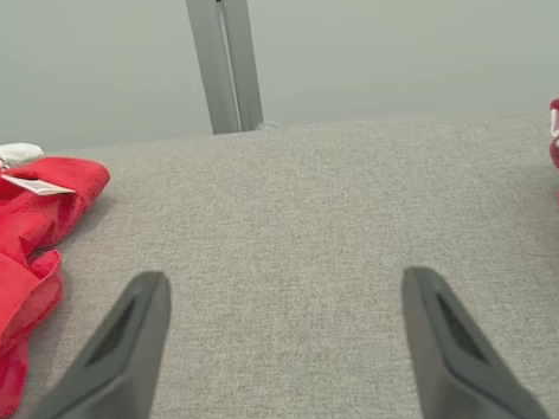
> Would you say the spot at (71, 274) or the spot at (175, 205) is farther from the camera?
spot at (175, 205)
> How far is it from the spot at (216, 246) over to the spot at (297, 405) in cm? Leave out the unit.
11.9
> How far are the spot at (371, 374) and the spot at (361, 92) from each other in cm? Leave out the unit.
61.7
> How far apart are the spot at (71, 274) and the spot at (175, 205) in real space, point to point in cm? Leave out the unit.
8.2
> What's the range from the camera to the spot at (361, 92) in cm? Leave out the unit.
80.4
> Nearer to camera: the spot at (216, 246), or the spot at (371, 374)?
spot at (371, 374)
> What's the distance from my viewpoint to the spot at (294, 156) in cm? Leave out the unit.
42.1
